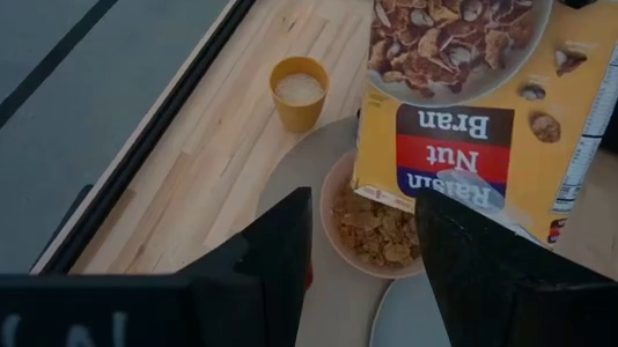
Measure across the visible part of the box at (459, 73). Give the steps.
Actual span ≈ 21.2 cm
Endpoints: (368, 61), (617, 95)
Span in pixels = √((617 − 368)² + (95 − 61)²) = 251 px
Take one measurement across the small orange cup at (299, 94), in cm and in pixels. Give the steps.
Actual span ≈ 11.0 cm
Endpoints: (299, 57), (299, 132)
Span in pixels = 132 − 57 = 75 px
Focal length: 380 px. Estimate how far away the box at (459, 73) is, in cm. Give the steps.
Depth = focal length × actual span / span in pixels = 380 × 21.2 / 251 = 32.1 cm
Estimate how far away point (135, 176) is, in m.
0.52
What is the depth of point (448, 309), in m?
0.08
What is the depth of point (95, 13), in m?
1.70
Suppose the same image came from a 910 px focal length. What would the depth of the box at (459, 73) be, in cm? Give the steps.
Depth = focal length × actual span / span in pixels = 910 × 21.2 / 251 = 76.9 cm
